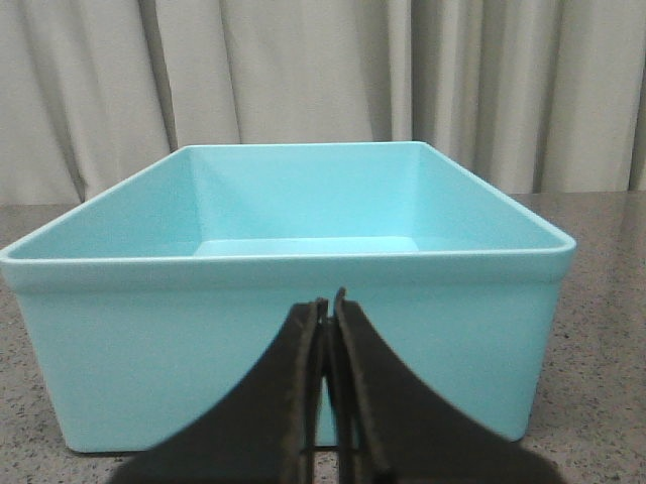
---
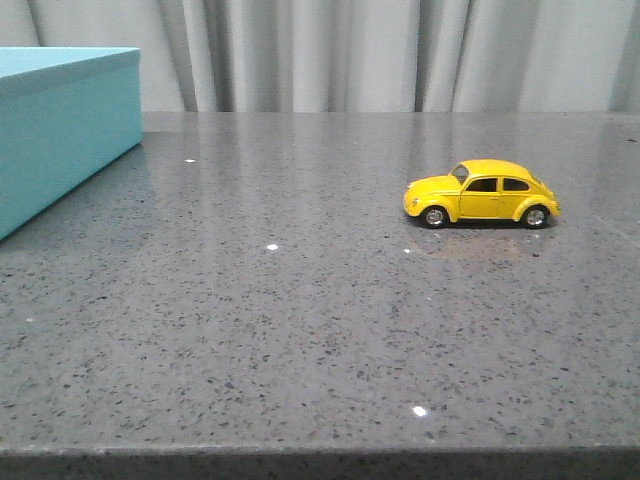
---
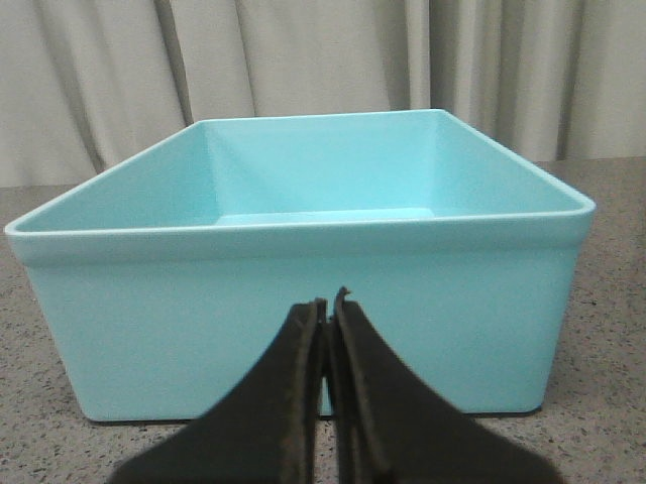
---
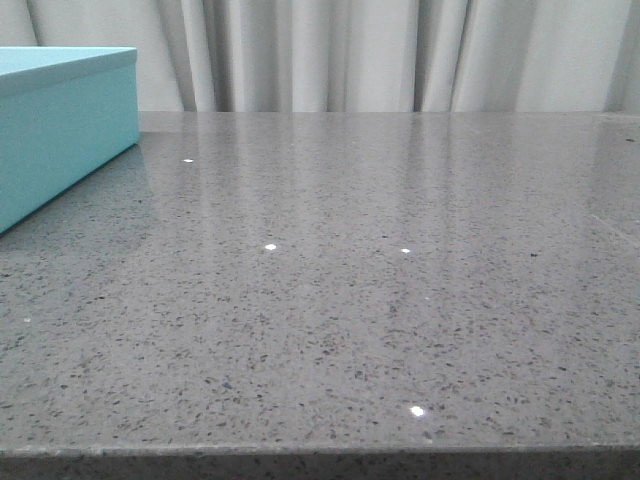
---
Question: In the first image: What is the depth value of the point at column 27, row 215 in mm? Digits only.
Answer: 638

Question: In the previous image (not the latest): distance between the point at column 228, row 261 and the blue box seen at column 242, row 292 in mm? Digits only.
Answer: 16

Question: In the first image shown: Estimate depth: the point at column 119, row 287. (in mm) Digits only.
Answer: 200

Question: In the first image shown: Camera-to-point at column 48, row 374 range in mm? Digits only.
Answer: 217

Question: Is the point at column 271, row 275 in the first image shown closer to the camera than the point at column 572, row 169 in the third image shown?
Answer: Yes

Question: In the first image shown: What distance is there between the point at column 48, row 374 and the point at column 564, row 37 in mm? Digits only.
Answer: 706

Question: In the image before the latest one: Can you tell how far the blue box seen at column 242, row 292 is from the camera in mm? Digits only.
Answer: 204

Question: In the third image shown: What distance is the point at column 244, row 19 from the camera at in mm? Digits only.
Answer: 636

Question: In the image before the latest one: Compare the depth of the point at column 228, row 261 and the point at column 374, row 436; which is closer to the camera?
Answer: point at column 374, row 436

